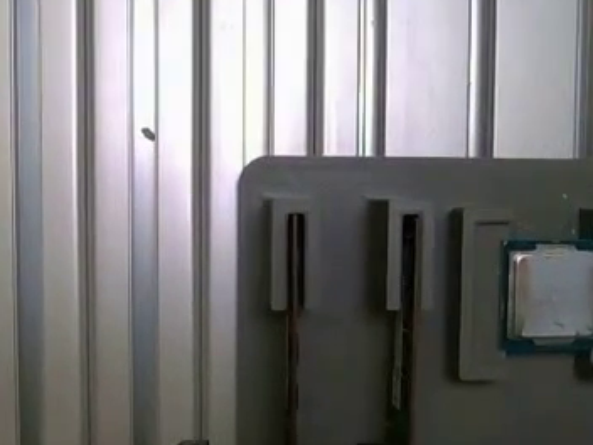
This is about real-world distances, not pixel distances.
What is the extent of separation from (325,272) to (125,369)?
79mm

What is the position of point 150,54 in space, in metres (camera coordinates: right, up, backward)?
(-0.051, 0.059, -0.233)

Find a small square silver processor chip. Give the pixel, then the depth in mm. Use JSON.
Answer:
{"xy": [555, 295], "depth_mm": 230}

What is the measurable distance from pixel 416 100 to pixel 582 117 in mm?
61

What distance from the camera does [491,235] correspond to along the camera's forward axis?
23.0cm

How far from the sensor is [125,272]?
0.231 metres

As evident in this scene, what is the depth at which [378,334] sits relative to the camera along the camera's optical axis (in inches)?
9.24

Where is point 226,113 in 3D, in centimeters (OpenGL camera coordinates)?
(-2.5, 3.8, -23.6)

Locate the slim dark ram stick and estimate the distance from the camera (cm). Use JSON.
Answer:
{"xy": [292, 402], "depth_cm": 22.9}

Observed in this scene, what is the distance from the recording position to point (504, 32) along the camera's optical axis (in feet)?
0.813

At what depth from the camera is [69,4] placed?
229 millimetres

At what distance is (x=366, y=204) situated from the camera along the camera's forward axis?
0.765 ft

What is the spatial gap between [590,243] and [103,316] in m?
0.169

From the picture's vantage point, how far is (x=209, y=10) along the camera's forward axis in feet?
0.772

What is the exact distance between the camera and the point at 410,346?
0.759ft

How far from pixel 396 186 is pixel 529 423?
98 millimetres
